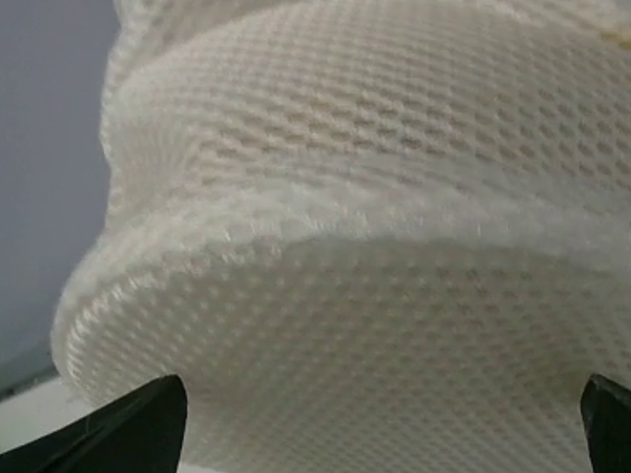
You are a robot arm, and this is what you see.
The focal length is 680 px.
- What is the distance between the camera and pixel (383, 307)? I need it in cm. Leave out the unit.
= 11.8
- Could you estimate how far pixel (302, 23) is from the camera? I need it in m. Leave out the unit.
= 0.138
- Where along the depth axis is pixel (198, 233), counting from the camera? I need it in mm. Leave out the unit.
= 115
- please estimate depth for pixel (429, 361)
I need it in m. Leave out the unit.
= 0.129
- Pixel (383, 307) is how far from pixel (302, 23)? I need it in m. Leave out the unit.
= 0.059
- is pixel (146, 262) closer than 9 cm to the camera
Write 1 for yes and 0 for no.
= 0
